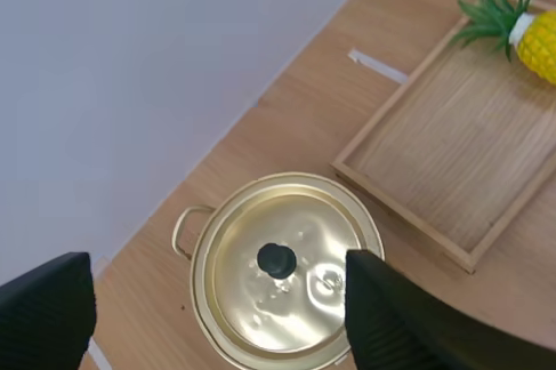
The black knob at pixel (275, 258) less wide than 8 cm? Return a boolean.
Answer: True
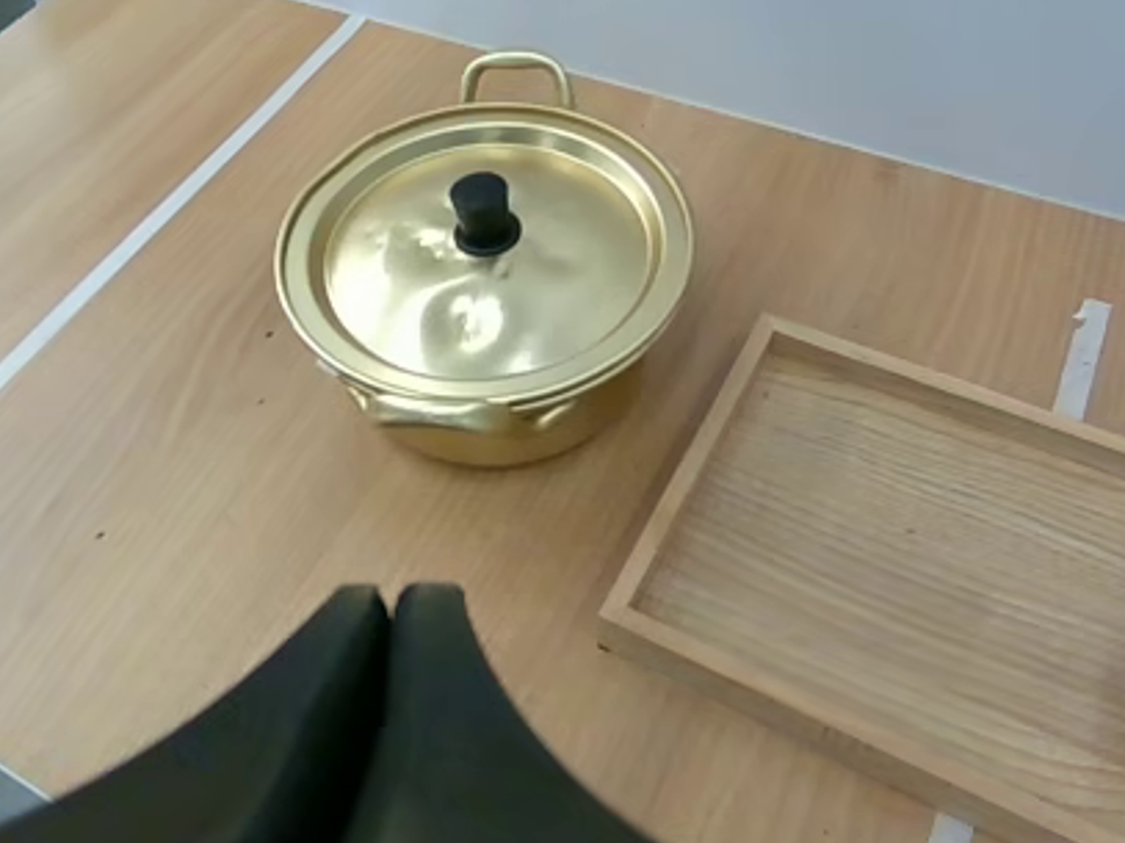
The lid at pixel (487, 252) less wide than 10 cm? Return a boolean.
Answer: False
